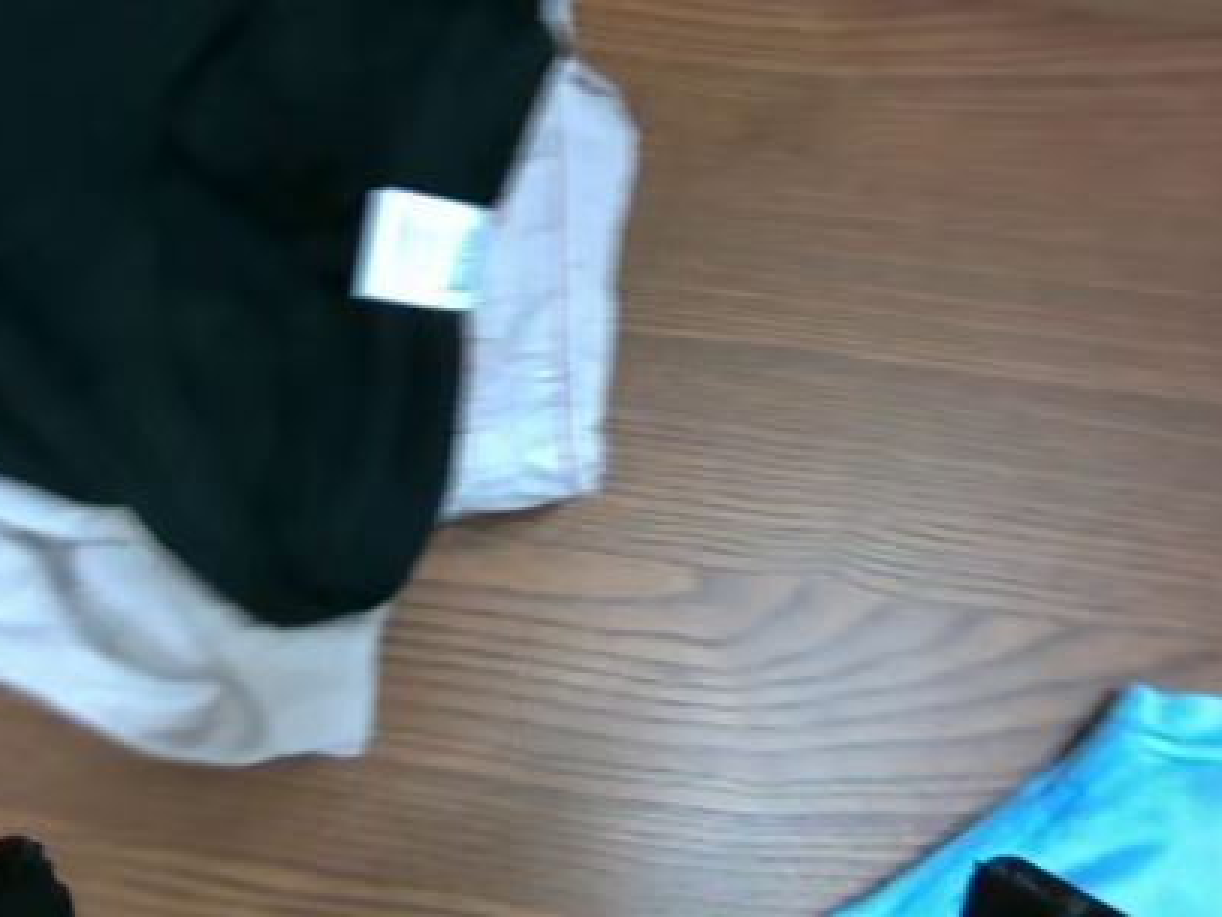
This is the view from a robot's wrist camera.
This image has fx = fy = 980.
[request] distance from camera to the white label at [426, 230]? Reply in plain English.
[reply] The distance from the camera to the white label at [426, 230] is 9.5 in.
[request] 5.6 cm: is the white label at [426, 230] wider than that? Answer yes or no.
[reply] No
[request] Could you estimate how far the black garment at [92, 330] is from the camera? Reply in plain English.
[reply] Along the camera's viewing axis, the black garment at [92, 330] is 10.1 in out.
